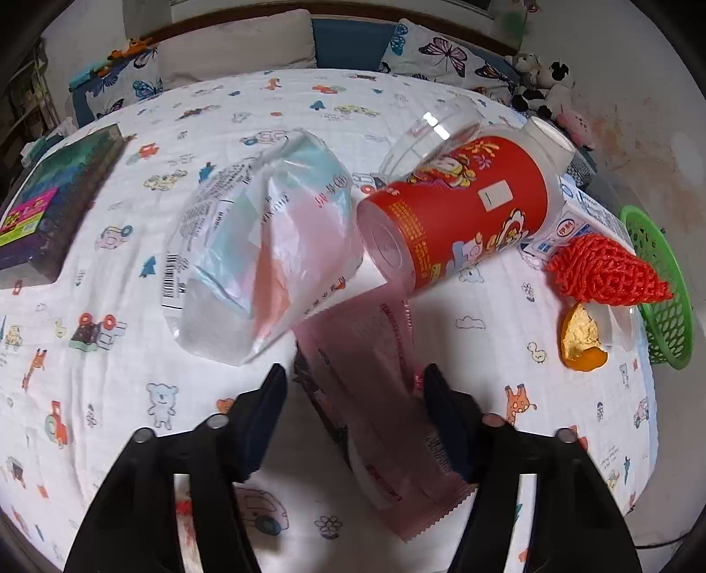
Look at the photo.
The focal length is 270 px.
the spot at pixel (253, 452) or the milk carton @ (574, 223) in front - The spot at pixel (253, 452)
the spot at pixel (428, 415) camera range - 97 millimetres
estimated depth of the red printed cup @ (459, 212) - 117 millimetres
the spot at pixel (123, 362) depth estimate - 120 millimetres
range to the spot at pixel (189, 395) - 121 millimetres
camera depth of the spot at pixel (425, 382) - 103 millimetres
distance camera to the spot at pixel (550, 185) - 128 millimetres
